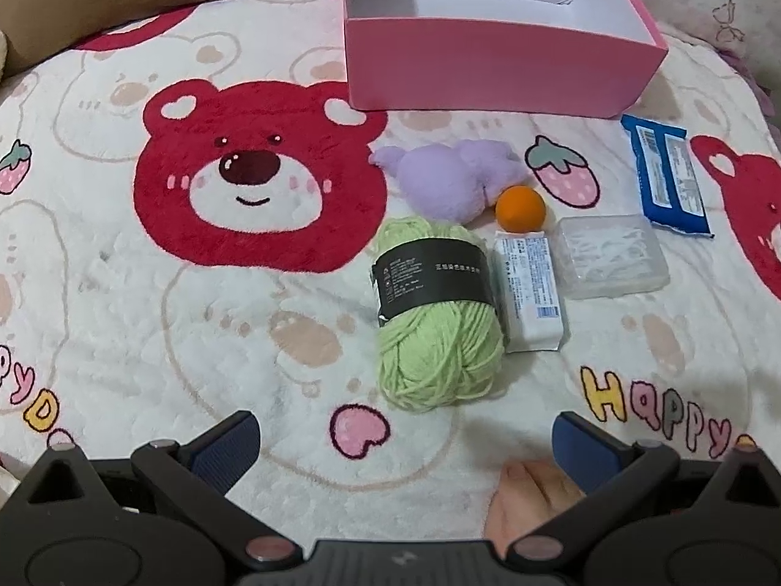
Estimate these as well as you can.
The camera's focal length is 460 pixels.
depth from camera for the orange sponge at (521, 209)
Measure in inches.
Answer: 13.2 in
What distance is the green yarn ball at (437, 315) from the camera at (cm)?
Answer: 25.4 cm
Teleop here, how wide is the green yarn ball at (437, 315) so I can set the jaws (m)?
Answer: 0.072 m
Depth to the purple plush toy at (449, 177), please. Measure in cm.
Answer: 34.0 cm
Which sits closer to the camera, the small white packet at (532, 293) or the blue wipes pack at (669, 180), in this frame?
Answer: The small white packet
